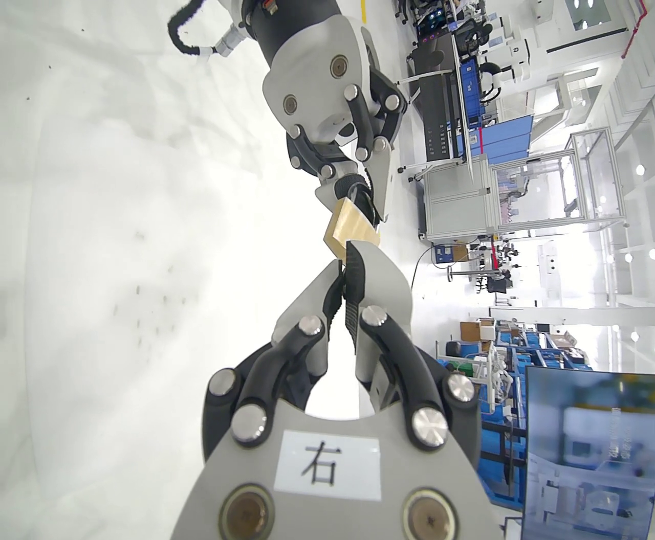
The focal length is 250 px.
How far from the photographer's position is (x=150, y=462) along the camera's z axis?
0.205m

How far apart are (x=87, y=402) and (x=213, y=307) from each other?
0.130 metres

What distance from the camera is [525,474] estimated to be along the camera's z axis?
5.103ft

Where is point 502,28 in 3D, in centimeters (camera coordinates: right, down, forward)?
(246.1, -325.1, 314.8)

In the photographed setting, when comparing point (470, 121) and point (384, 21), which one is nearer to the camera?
point (470, 121)

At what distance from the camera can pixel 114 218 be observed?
20.4cm

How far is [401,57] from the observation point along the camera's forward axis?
10.777ft

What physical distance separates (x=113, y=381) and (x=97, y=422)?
3.5cm

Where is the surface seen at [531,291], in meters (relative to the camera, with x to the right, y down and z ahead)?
(4.918, 0.843, 5.712)

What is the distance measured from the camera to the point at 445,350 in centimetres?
377.1

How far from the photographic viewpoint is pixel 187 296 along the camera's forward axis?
246mm

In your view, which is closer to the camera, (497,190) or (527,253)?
(497,190)

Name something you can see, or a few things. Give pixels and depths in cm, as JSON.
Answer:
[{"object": "tabletop", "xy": [102, 205], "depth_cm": 19.7}]

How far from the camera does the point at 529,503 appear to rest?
1.518 meters

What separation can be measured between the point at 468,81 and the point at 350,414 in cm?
323.7

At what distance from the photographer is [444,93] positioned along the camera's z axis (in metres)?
2.653

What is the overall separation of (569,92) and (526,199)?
512.1 centimetres

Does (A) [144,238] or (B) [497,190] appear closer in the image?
(A) [144,238]
